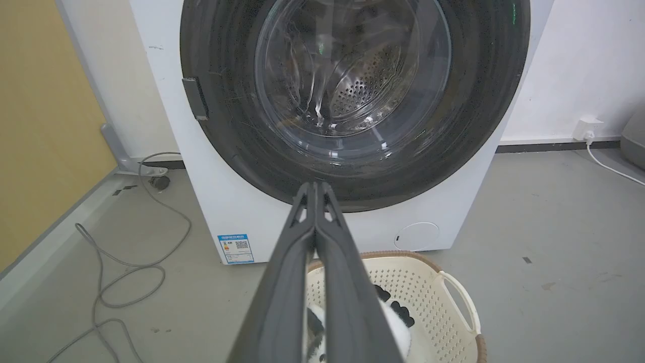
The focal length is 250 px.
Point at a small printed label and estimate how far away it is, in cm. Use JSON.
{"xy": [234, 242], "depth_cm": 59.9}
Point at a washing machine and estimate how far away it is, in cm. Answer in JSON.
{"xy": [348, 92], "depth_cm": 45.2}
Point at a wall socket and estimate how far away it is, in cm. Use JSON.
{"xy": [590, 124], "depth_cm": 104.0}
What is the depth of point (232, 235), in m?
0.583
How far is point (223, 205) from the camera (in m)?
0.526
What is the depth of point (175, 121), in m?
0.413
